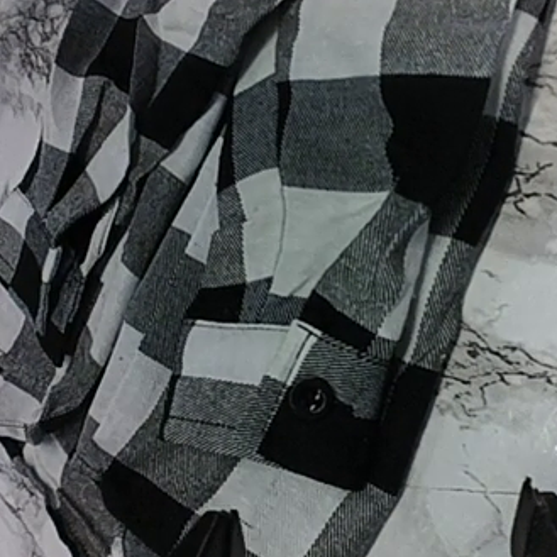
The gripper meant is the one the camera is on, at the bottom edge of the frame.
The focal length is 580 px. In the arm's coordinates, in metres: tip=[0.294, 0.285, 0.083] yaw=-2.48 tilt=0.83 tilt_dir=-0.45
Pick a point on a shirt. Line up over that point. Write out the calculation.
Shirt: at (209, 319)
Where the gripper would land: (473, 482)
Error right in the picture ≈ -0.083 m
Error up in the picture ≈ 0.052 m
Picture right, in the arm's axes = (cos(yaw), sin(yaw)) = (cos(-2.48), sin(-2.48)) = (-0.789, -0.614)
Picture up, in the arm's axes = (-sin(yaw), cos(yaw)) = (0.614, -0.789)
Move = error right · picture right + error up · picture up = -0.083 · (-0.789, -0.614) + 0.052 · (0.614, -0.789) = (0.097, 0.010) m
Goal = tip + move = (0.294, 0.285) + (0.097, 0.010) = (0.391, 0.295) m
Length of the move = √(0.097² + 0.010²) = 0.098 m
Lined up before moving (within 0.02 m)? 0.098 ≥ 0.02, so no
